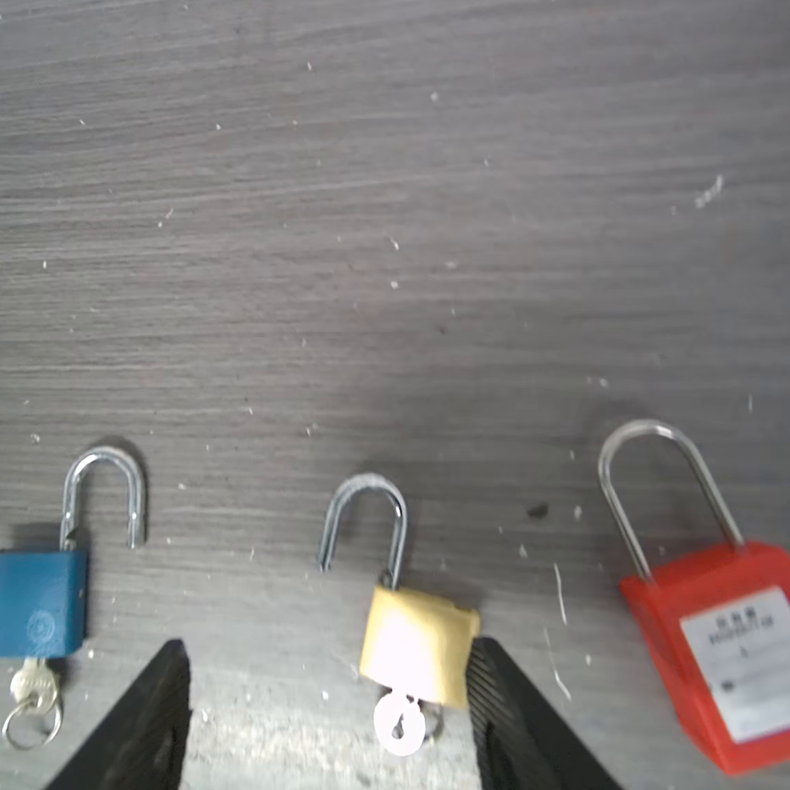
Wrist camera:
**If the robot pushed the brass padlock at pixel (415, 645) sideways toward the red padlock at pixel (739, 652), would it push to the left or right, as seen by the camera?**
right

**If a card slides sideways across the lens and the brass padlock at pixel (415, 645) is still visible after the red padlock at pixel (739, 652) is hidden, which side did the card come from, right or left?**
right

